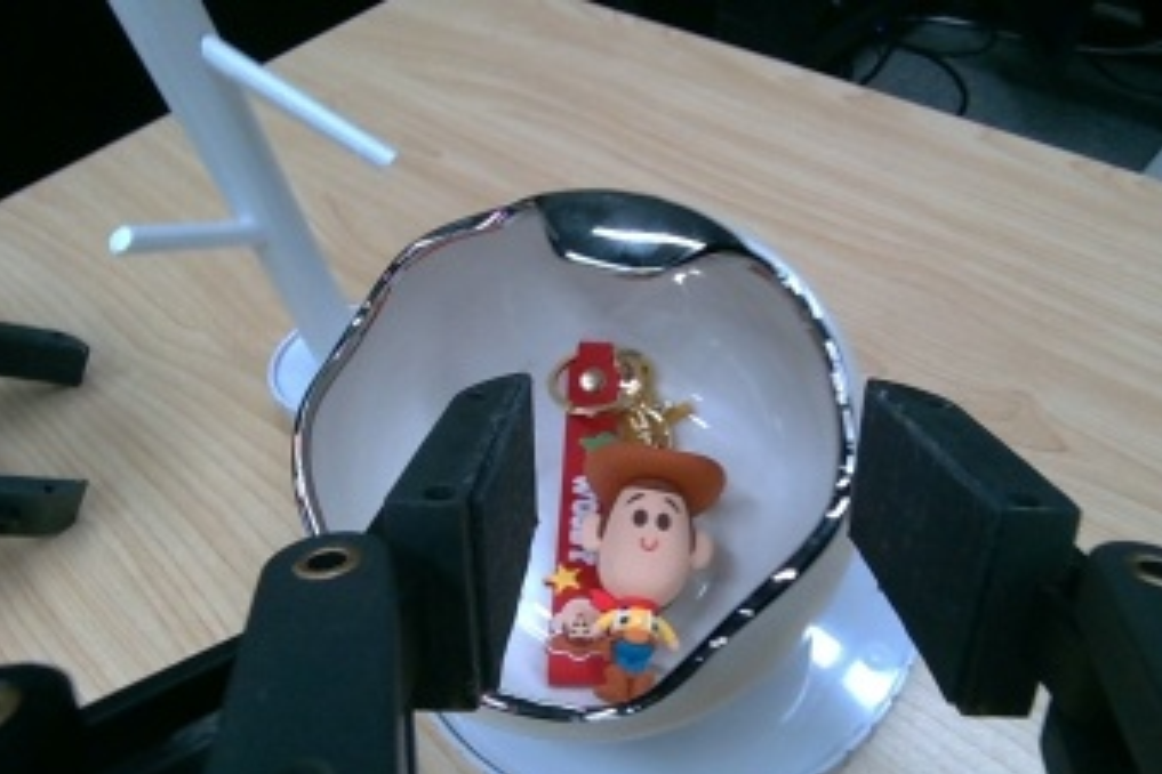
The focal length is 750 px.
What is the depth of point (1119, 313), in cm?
29.6
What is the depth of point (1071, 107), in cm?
150.7
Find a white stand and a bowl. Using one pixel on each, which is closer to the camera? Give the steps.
White stand: pixel (207, 77), depth ≈ 19.5 cm
Bowl: pixel (533, 285), depth ≈ 22.1 cm
Compare the depths: 19.5 < 22.1
Closer: white stand
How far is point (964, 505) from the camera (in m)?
0.078
